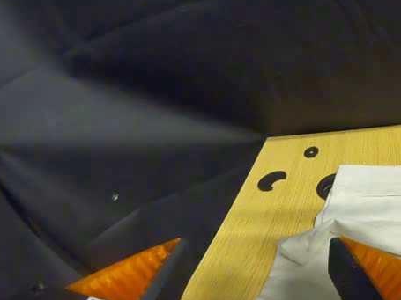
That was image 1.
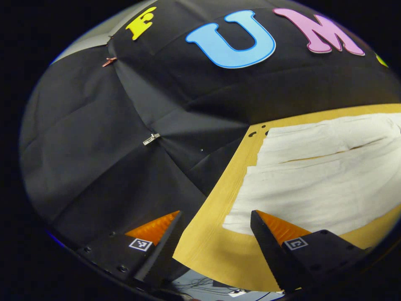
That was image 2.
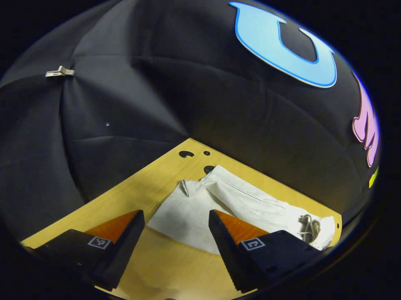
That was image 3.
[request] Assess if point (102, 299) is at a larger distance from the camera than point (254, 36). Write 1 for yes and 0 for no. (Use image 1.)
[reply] 0
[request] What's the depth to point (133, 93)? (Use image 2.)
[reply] approximately 0.676 m
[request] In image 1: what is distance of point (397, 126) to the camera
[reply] approximately 0.360 m
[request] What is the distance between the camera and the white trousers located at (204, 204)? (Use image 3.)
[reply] approximately 0.246 m
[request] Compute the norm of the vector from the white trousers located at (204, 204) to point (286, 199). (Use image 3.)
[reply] approximately 0.306 m
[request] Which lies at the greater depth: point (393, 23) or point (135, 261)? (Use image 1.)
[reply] point (393, 23)
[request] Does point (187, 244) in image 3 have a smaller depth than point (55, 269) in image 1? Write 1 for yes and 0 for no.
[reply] 1
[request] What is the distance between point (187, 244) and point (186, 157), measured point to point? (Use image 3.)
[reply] approximately 0.269 m
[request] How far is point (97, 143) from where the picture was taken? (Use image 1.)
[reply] approximately 0.483 m
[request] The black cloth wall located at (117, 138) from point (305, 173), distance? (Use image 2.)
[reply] approximately 0.833 m
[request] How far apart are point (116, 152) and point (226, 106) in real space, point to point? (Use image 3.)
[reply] approximately 0.436 m
